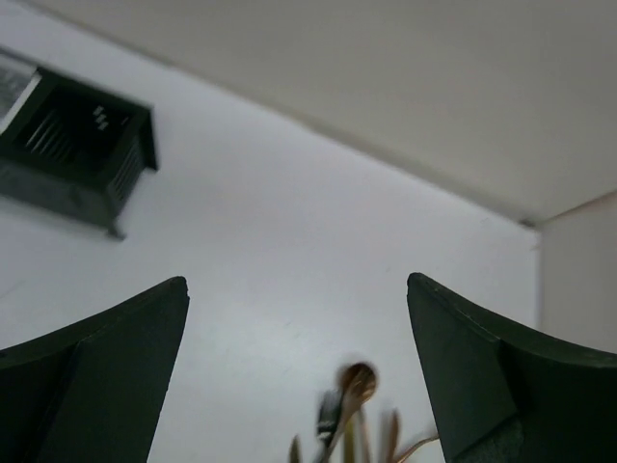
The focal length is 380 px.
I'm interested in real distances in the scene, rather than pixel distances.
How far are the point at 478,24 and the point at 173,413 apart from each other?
0.52 m

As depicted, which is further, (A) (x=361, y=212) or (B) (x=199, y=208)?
(A) (x=361, y=212)

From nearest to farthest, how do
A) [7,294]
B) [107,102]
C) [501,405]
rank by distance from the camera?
[501,405], [107,102], [7,294]

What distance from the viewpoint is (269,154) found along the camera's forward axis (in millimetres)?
552

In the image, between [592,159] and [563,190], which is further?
[563,190]

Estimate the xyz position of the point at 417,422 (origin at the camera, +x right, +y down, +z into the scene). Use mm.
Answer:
(137, 240, 481)

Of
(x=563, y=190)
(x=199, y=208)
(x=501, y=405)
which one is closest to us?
(x=501, y=405)

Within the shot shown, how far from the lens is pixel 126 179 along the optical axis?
0.42 metres

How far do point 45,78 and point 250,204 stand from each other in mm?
256

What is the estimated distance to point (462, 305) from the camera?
0.348ft

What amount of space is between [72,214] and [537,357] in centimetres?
45.4

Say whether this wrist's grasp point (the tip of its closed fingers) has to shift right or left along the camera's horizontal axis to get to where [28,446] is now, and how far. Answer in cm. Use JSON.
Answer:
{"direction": "left", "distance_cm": 4.5}

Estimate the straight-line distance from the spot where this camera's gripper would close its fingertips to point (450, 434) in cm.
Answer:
7.2

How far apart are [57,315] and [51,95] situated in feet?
0.74

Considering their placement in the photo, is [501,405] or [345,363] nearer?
[501,405]

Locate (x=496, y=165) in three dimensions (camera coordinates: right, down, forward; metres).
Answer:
(0.281, -0.104, 0.572)

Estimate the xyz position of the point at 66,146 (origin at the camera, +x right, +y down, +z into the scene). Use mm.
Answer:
(-268, -96, 413)

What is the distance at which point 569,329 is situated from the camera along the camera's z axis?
54.6cm

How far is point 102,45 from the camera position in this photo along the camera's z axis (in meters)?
0.53

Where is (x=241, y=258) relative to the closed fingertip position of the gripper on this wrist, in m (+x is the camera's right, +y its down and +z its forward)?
(-0.083, 0.011, 0.338)

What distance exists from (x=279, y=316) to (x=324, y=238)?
0.415 ft

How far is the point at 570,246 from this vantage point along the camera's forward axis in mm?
596

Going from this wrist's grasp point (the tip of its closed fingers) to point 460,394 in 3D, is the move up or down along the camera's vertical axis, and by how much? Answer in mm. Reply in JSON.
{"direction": "down", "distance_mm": 22}

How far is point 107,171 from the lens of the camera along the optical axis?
34.2 centimetres

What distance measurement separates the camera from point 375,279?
0.54 metres

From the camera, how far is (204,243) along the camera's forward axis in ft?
1.57

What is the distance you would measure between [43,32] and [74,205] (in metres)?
0.30
